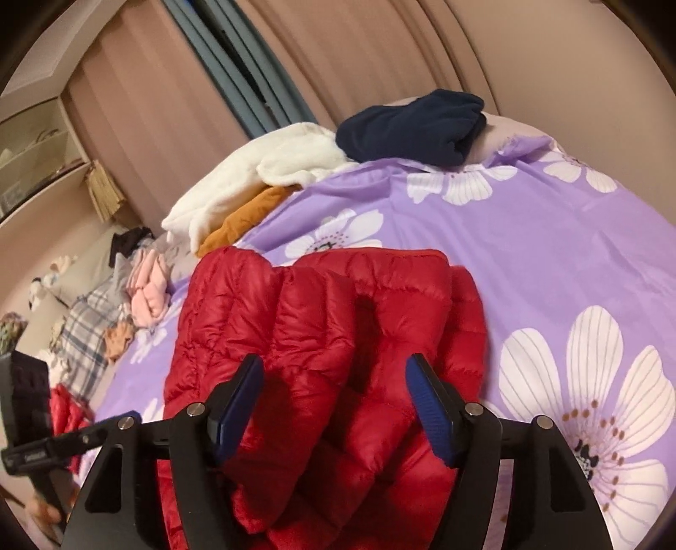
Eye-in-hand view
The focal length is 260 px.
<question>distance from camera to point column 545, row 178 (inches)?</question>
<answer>Roughly 9.3 inches.</answer>
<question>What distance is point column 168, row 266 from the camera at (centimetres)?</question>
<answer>Roughly 69.3 centimetres.</answer>
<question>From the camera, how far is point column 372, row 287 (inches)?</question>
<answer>Roughly 6.2 inches.</answer>
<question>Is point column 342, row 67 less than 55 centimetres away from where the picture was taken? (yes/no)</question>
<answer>No.</answer>
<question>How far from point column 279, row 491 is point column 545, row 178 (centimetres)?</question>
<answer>Roughly 40.6 centimetres.</answer>
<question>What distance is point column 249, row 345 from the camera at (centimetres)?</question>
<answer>Roughly 11.6 centimetres.</answer>
